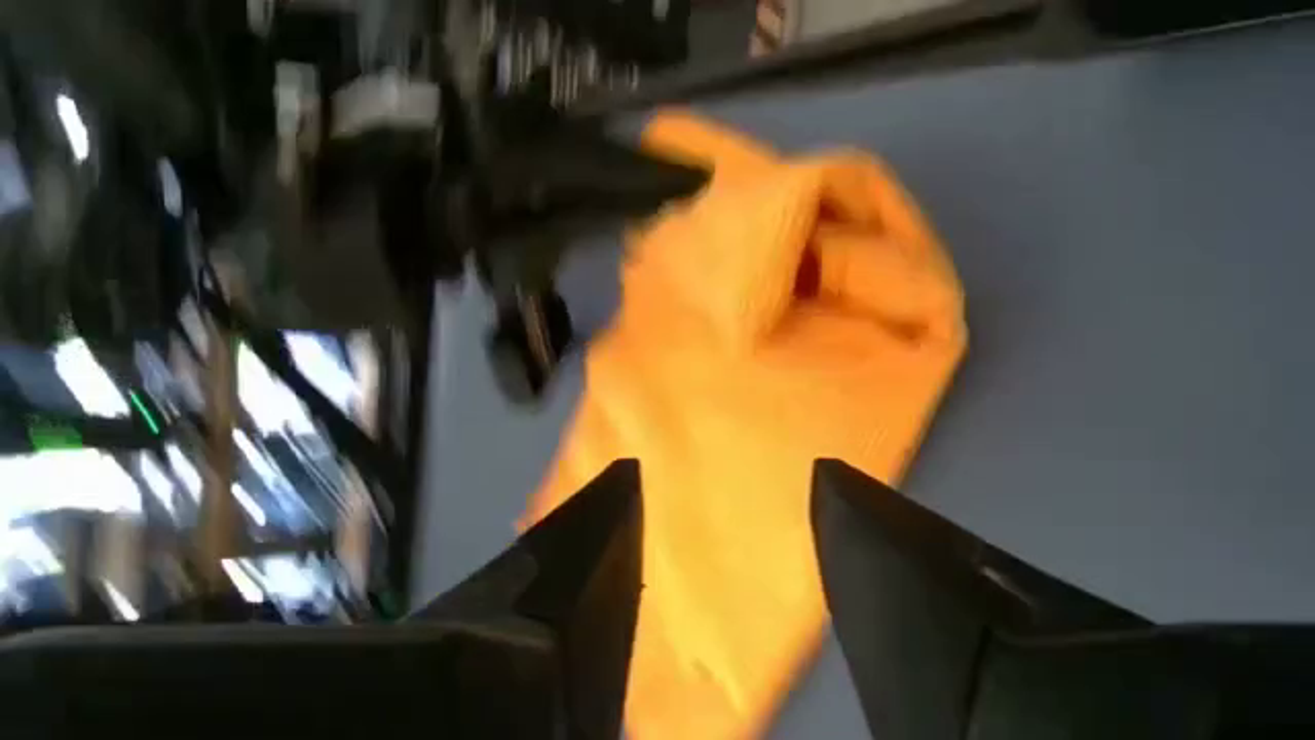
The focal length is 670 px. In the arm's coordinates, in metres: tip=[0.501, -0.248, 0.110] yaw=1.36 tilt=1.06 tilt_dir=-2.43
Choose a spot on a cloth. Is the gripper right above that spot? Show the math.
Cloth: pixel (777, 350)
Spot straight below the gripper: (1017, 498)
Gap right in the picture ≈ -0.063 m
Gap up in the picture ≈ 0.048 m
Picture right, in the arm's axes = (cos(yaw), sin(yaw)) = (cos(1.36), sin(1.36)) = (0.209, 0.978)
Picture up, in the arm's axes = (-sin(yaw), cos(yaw)) = (-0.978, 0.209)
Move = gap right × picture right + gap up × picture up = -0.063 × (0.209, 0.978) + 0.048 × (-0.978, 0.209) = (-0.060, -0.052) m
Goal = tip + move = (0.501, -0.248) + (-0.060, -0.052) = (0.441, -0.300) m
Distance to move = √((-0.060)² + (-0.052)²) = 0.079 m
Lined up (within 0.02 m)? 0.079 ≥ 0.02, so no
